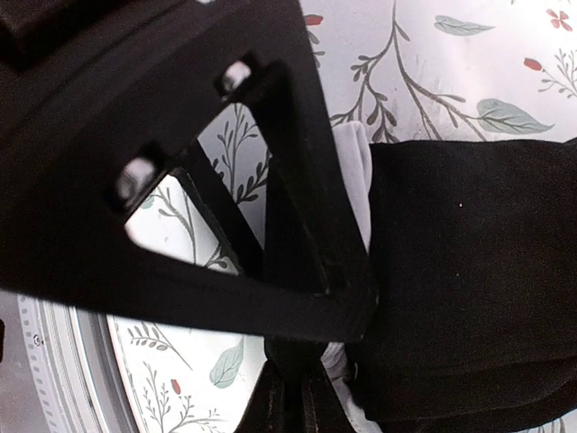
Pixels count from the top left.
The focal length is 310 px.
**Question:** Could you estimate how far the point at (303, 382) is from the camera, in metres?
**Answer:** Approx. 0.079 m.

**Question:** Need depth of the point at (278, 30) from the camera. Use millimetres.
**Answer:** Approx. 47 mm.

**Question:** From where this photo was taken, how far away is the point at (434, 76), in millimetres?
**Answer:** Approx. 102 mm.

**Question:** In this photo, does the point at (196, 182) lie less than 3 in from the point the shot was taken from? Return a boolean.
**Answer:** False

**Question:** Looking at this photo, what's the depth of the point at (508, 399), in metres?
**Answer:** Approx. 0.073 m.

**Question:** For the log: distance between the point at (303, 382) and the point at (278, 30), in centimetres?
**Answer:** Approx. 8.6 cm.

